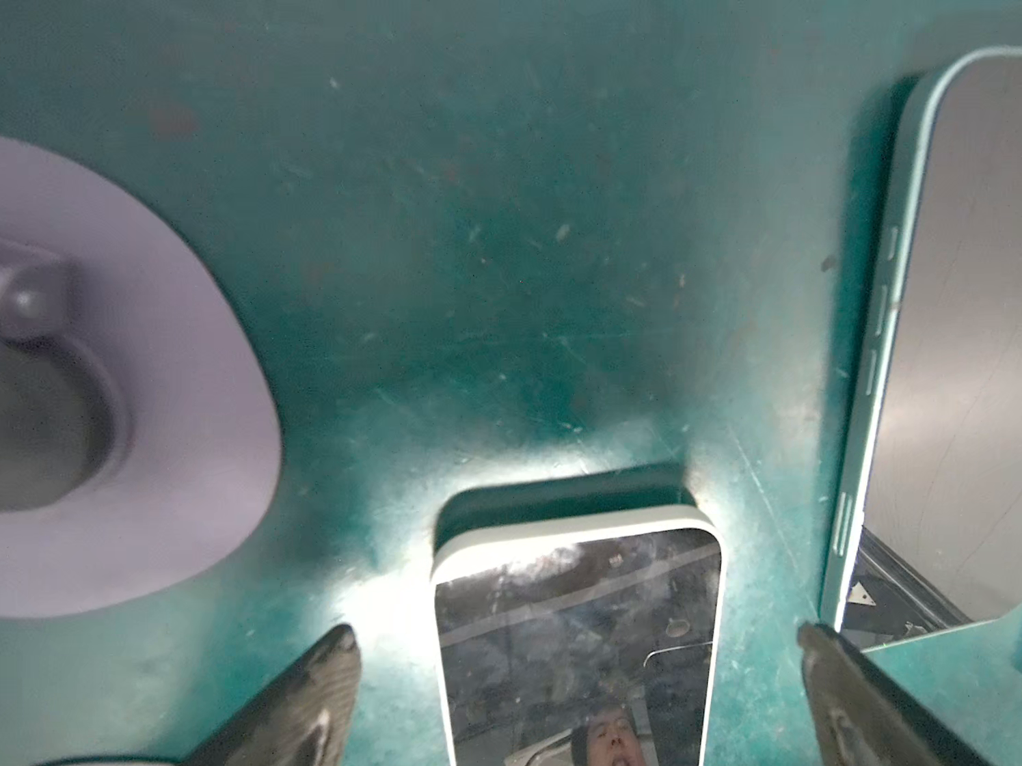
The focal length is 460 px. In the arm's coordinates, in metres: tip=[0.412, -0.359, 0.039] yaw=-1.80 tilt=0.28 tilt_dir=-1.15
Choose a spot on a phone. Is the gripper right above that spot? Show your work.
Phone: pixel (577, 674)
Spot straight below the gripper: (563, 596)
Error right in the picture ≈ 0.004 m
Error up in the picture ≈ -0.025 m
Picture right, in the arm's axes = (cos(yaw), sin(yaw)) = (cos(-1.80), sin(-1.80)) = (-0.227, -0.974)
Picture up, in the arm's axes = (-sin(yaw), cos(yaw)) = (0.974, -0.227)
Move = error right · picture right + error up · picture up = 0.004 · (-0.227, -0.974) + (-0.025) · (0.974, -0.227) = (-0.025, 0.002) m
Target = tip + move = (0.412, -0.359) + (-0.025, 0.002) = (0.387, -0.357) m
Distance to move = √((-0.025)² + 0.002²) = 0.025 m
Lined up (within 0.02 m)? 0.025 ≥ 0.02, so no
